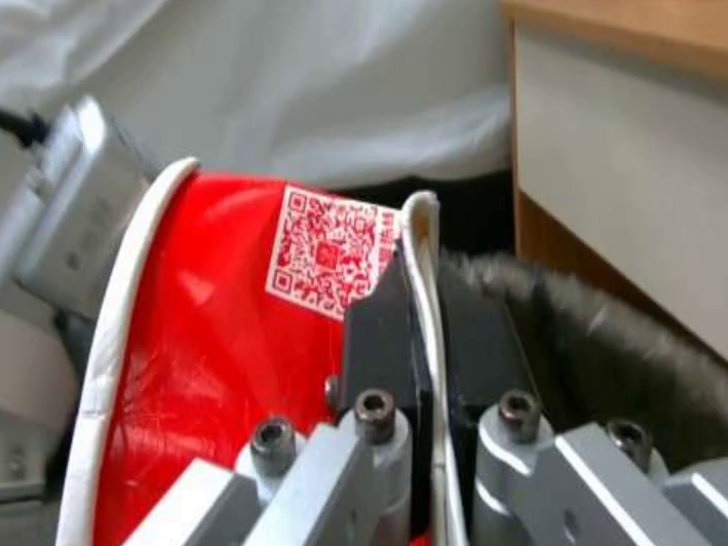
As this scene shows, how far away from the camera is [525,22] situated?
0.452m

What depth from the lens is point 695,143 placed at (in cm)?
31.0

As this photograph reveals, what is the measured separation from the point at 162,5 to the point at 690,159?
42.8cm

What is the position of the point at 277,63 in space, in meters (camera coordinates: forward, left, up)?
(0.504, 0.085, 0.156)

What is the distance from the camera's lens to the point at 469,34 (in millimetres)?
531

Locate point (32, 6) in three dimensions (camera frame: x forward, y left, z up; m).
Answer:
(0.418, 0.268, 0.162)

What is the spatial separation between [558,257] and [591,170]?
0.202 meters

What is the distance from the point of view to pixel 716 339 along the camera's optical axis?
328mm

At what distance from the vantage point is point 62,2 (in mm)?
423

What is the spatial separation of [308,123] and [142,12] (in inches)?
6.51

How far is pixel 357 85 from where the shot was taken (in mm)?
521

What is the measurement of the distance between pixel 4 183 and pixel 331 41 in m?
0.316

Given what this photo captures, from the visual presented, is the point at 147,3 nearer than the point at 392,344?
No

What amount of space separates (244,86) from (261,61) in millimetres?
25

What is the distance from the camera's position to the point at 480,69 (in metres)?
0.548

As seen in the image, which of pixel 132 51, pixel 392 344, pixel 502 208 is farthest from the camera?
pixel 502 208

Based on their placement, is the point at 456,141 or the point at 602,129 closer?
the point at 602,129

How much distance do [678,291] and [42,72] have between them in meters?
0.523

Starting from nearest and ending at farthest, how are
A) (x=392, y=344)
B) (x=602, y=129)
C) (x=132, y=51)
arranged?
(x=392, y=344) → (x=602, y=129) → (x=132, y=51)

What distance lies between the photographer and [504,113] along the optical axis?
563mm

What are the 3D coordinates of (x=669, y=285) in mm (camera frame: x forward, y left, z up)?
(361, -227, -7)

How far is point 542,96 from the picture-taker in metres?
0.476

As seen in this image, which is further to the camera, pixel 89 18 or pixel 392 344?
pixel 89 18
